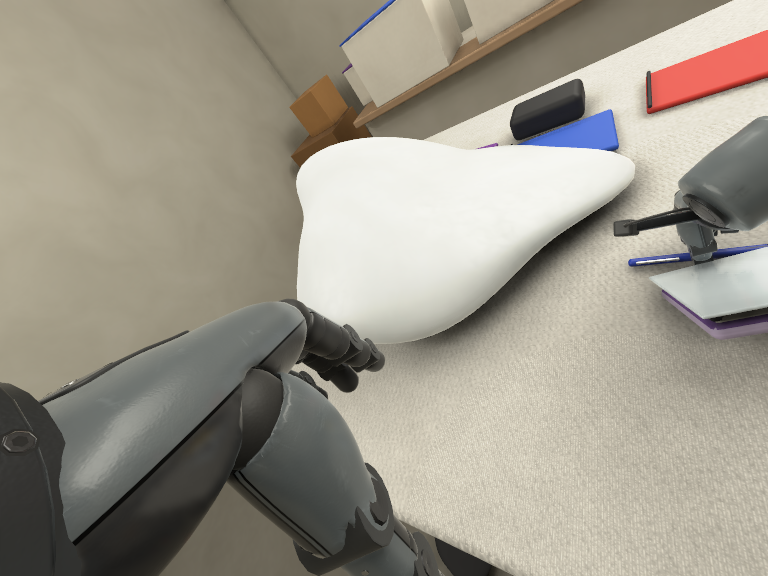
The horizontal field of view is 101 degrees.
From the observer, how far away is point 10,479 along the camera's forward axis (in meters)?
0.038

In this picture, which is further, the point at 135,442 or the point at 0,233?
the point at 0,233

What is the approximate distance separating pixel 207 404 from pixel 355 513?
0.052 metres

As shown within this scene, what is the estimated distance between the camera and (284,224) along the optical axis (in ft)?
8.151

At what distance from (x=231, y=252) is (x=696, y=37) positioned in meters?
2.298

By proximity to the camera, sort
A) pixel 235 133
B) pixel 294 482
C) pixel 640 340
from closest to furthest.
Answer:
pixel 294 482
pixel 640 340
pixel 235 133

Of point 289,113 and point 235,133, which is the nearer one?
point 235,133

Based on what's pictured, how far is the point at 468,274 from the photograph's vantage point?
1.677ft

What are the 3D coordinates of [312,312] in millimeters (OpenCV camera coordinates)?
(-33, 11, 143)

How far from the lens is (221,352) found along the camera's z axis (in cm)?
7.8

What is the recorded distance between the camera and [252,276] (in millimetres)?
2248

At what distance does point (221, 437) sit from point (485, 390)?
0.509 m

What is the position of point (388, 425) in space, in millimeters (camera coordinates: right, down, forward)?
(8, 250, 573)

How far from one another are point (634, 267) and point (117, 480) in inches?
25.04

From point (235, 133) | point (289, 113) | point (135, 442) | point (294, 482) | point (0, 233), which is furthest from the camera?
point (289, 113)

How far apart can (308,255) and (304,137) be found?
96.52 inches

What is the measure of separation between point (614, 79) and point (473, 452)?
40.34 inches

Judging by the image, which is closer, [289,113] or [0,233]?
[0,233]

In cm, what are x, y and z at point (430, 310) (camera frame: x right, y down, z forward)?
(7.5, 3.6, 50.8)

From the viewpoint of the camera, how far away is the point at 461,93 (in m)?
1.549

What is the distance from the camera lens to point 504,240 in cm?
52.8

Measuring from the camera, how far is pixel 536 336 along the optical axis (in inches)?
20.55

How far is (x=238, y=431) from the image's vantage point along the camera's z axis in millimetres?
69
